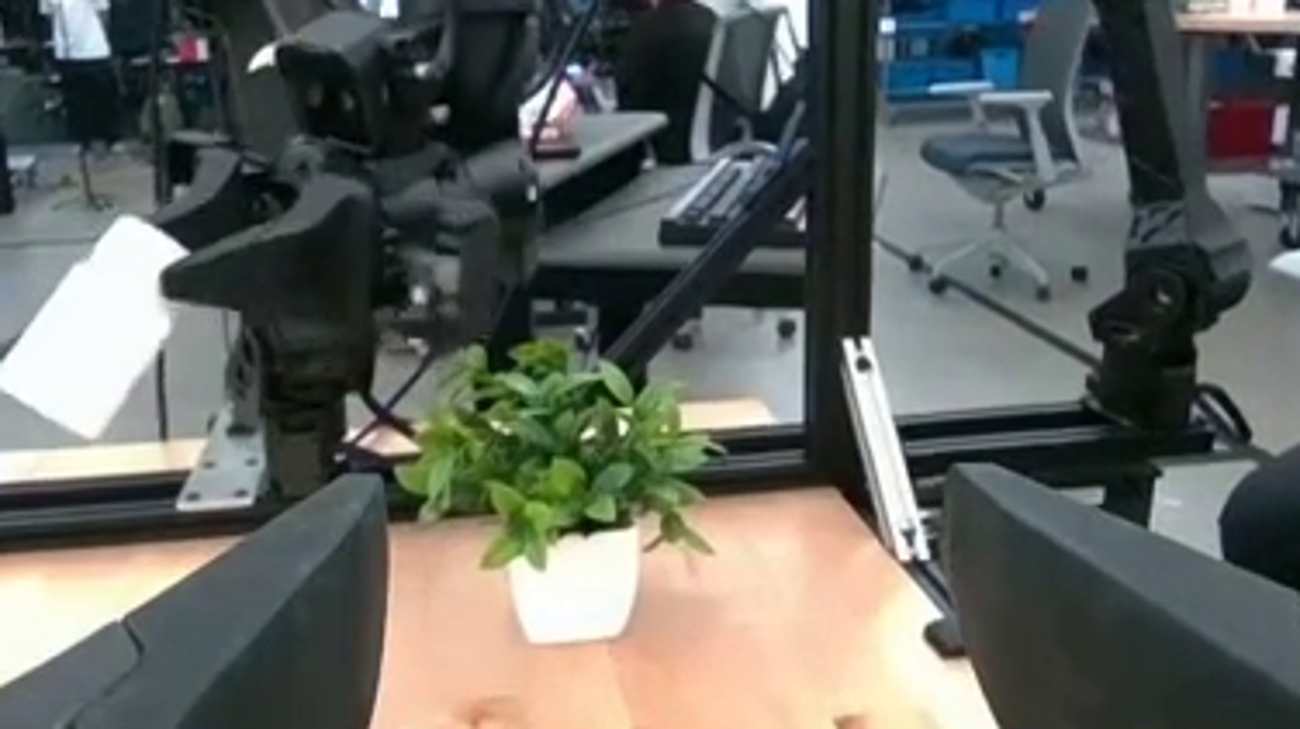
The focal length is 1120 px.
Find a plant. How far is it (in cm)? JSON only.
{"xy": [565, 450], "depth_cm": 56.0}
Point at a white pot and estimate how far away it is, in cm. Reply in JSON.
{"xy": [582, 592], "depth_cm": 58.7}
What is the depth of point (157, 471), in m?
0.806
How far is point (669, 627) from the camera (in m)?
0.616
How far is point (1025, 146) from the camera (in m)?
4.044
